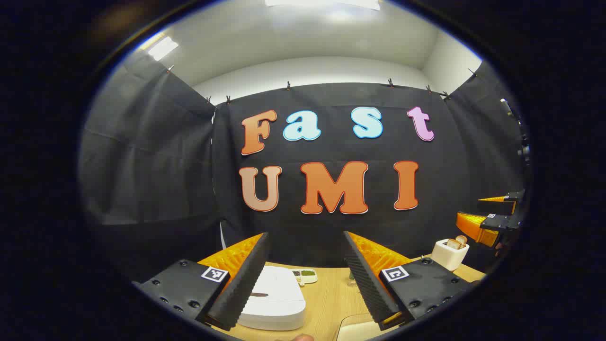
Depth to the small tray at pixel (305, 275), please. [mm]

About 611 millimeters.

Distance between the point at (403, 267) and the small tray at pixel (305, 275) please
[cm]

Around 77.0 centimeters.

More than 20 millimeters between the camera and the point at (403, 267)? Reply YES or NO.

YES.

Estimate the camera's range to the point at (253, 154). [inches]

39.2 inches, roughly.

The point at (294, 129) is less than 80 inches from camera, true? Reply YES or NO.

YES.

